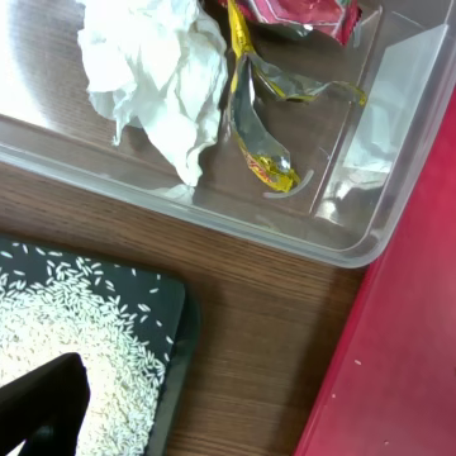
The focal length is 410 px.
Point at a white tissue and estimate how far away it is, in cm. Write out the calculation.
Location: (152, 43)
Endpoints: (89, 93), (221, 93)
Size in pixels = 221 - 89 = 132 px
Real size ≈ 7.2 cm
Depth = focal length · real size / size in pixels = 410 · 7.2 / 132 = 22.4 cm
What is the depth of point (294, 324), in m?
0.30
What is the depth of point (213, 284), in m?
0.29
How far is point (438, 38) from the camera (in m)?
0.20
